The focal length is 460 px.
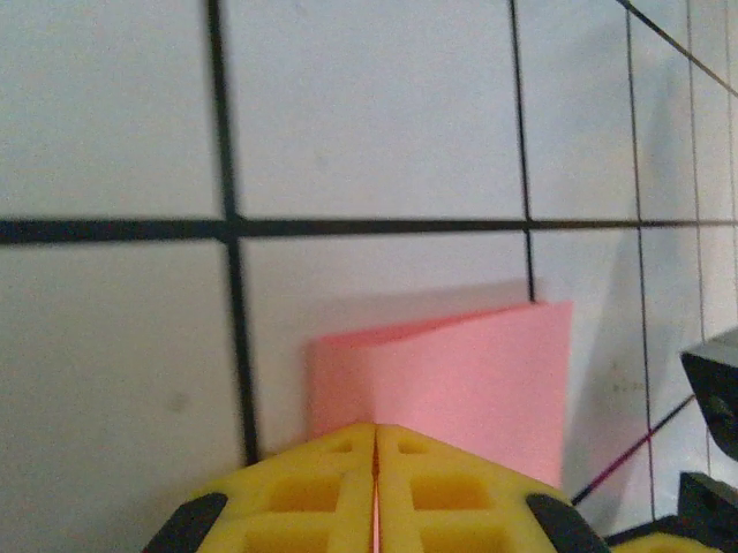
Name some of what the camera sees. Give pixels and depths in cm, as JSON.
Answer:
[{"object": "pink sheet", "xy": [461, 369], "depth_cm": 11.8}]

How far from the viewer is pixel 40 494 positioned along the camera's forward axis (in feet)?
0.20

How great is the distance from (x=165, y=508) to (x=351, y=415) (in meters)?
0.04

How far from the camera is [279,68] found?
88 mm

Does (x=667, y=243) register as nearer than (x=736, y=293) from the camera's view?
Yes

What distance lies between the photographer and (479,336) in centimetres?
12.3

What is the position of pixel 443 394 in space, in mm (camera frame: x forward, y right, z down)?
(114, 19, 29)

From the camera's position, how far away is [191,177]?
0.250 feet

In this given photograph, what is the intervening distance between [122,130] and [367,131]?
0.167ft

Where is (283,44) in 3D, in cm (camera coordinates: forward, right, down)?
(8.8, -1.6, -4.6)

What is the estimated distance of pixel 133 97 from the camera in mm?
70

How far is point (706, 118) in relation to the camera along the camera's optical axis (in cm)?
29.5

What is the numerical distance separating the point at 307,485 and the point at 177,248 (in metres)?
0.04

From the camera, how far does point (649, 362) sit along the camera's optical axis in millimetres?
217

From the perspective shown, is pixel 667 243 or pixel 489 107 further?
pixel 667 243

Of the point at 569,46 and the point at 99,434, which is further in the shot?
the point at 569,46

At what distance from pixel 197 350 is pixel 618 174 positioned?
0.627ft

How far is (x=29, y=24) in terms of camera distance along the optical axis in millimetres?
62
